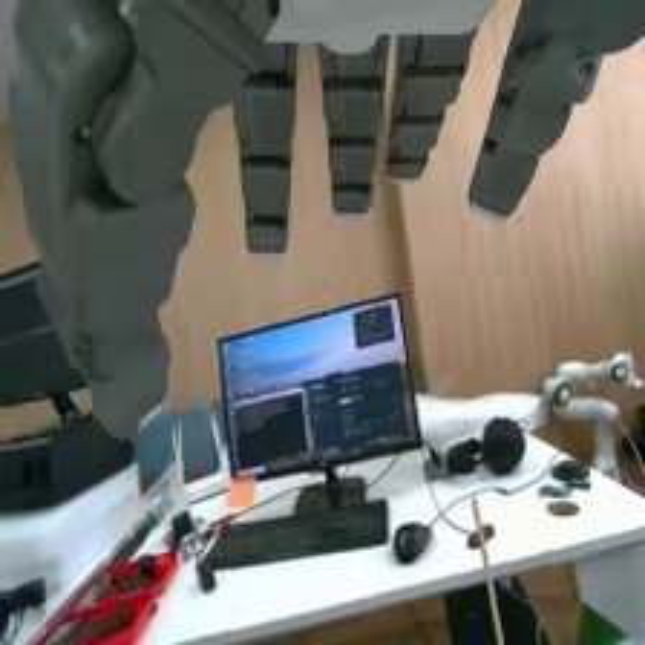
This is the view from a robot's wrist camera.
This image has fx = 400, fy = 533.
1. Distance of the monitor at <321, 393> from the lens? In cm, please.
It's roughly 108.4 cm from the lens.
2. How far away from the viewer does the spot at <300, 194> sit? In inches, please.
106.4 in.
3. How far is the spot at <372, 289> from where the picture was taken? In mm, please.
It's roughly 2712 mm from the lens.
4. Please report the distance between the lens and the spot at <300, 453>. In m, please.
Somewhere near 1.075 m.
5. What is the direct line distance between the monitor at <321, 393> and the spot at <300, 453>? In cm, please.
About 13.5 cm.
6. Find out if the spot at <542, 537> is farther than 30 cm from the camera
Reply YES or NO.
YES
